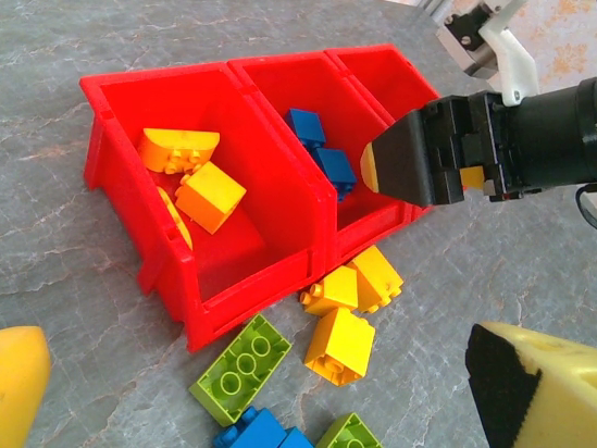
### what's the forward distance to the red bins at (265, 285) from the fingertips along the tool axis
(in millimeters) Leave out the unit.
161

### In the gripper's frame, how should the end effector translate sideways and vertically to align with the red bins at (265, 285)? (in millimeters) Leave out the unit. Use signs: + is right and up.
(8, -112)

